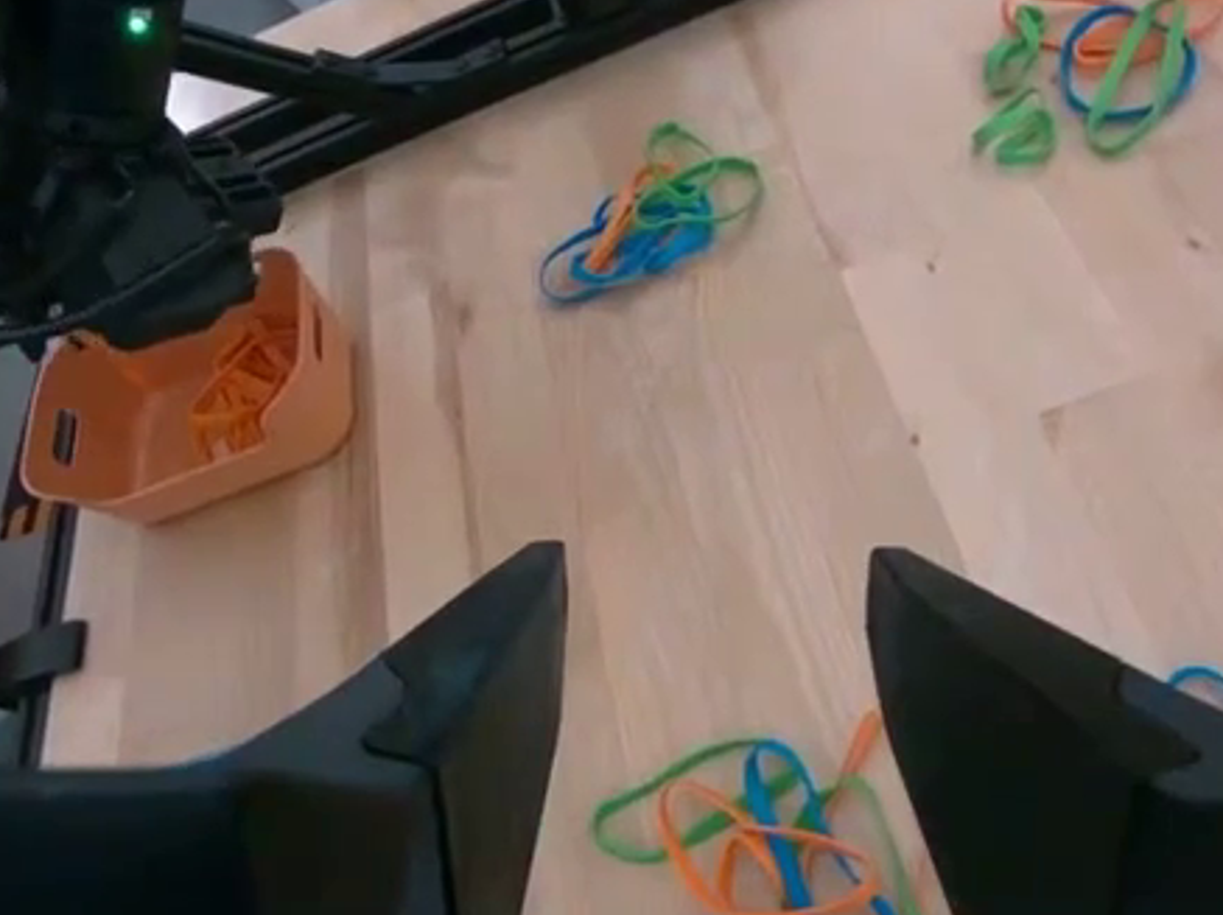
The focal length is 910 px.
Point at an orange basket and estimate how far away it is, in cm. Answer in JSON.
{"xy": [127, 451], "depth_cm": 48.3}
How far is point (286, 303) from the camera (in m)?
0.467
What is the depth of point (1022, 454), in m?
0.342
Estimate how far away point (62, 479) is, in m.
0.437
